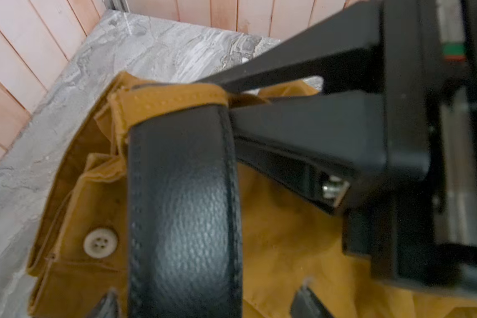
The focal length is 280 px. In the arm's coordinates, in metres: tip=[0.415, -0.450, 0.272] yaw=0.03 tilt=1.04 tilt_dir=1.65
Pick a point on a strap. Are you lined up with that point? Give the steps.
Strap: at (185, 282)
Spot straight below the gripper: (207, 300)
Gap right in the picture: about -0.003 m
Gap up in the picture: about 0.002 m
Picture right, in the arm's axes = (cos(yaw), sin(yaw)) = (cos(0.03), sin(0.03)) = (1.000, 0.030)
Picture up, in the arm's axes = (-sin(yaw), cos(yaw)) = (-0.030, 1.000)
Move = gap right * picture right + gap up * picture up = -0.003 * (1.000, 0.030) + 0.002 * (-0.030, 1.000) = (-0.003, 0.002) m
Target = tip + move = (0.415, -0.450) + (-0.003, 0.002) = (0.412, -0.448) m
Length of the move = sqrt((-0.003)^2 + 0.002^2) = 0.004 m
Lined up (within 0.02 m)? 0.004 < 0.02, so yes
